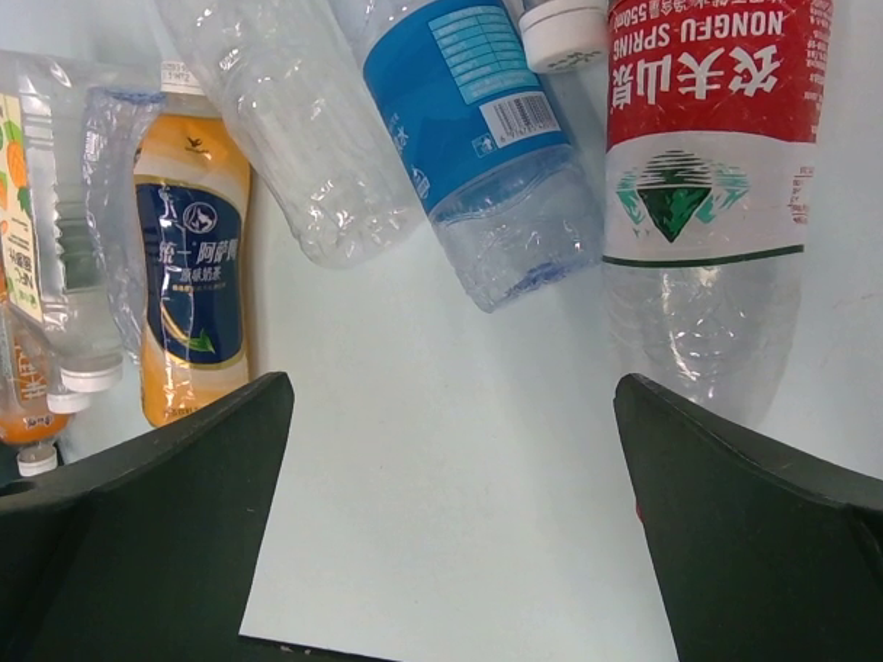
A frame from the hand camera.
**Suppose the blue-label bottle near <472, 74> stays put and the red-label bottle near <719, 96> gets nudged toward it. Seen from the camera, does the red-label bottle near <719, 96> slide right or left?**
Left.

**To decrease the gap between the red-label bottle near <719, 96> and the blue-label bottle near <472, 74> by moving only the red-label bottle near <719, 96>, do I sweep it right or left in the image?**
Left.

